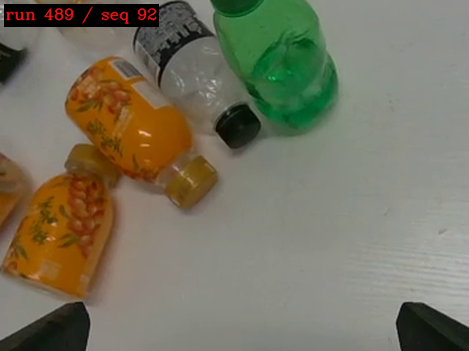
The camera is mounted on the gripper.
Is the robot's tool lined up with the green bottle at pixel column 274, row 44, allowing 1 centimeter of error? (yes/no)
no

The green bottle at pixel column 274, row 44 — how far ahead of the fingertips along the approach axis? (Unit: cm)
18.3 centimeters

